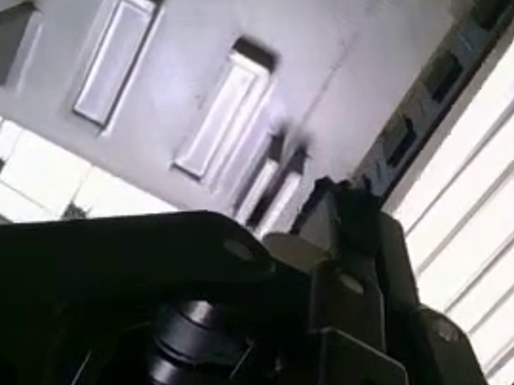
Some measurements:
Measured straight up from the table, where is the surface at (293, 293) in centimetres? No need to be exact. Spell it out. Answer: twenty centimetres
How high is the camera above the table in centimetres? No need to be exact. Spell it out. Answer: twenty-nine centimetres
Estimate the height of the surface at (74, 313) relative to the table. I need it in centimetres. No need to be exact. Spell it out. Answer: twenty-two centimetres
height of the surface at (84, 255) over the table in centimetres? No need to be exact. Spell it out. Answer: twenty-one centimetres
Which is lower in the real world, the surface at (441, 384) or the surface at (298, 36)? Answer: the surface at (298, 36)
